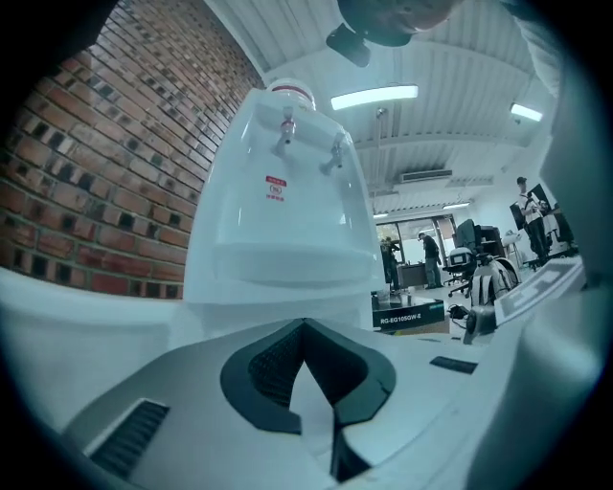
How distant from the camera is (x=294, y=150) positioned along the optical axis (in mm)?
259

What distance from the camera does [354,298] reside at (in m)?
0.243

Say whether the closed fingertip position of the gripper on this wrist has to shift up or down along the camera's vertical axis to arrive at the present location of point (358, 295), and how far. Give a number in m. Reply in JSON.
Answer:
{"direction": "down", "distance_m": 0.046}

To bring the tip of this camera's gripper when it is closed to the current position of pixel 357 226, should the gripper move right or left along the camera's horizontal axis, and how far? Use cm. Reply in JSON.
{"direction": "right", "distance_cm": 9.0}

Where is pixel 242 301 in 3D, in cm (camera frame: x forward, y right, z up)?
(11.7, -5.8, -5.4)

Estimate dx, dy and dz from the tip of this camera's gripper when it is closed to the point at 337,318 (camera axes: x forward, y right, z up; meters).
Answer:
(0.106, 0.042, -0.072)

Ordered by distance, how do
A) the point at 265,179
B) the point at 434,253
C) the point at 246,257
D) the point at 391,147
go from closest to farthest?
the point at 246,257 < the point at 265,179 < the point at 391,147 < the point at 434,253

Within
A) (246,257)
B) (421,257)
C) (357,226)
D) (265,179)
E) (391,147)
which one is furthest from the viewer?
(421,257)

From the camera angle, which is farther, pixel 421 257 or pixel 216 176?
pixel 421 257

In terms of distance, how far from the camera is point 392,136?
7.281 ft

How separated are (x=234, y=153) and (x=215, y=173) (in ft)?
0.151

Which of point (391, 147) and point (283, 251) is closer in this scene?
point (283, 251)

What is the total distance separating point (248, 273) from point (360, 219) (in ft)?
0.746

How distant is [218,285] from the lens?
0.370 feet

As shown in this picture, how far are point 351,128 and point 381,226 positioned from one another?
358.2cm

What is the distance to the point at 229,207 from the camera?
15.3cm

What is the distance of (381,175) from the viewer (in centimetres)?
330.2

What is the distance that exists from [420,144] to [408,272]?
339.0 centimetres

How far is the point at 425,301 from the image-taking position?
1.406ft

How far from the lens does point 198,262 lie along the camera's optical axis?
4.33 inches

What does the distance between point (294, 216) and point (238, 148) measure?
12.7 cm

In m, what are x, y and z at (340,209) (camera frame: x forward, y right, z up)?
(0.276, 0.066, 0.064)

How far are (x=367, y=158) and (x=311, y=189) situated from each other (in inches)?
132.10

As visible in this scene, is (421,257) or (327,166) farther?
(421,257)

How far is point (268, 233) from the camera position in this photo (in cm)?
18.6

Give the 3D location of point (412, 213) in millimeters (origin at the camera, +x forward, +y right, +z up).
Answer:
(4514, 3813, 1001)

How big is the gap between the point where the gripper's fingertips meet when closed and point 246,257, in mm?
74
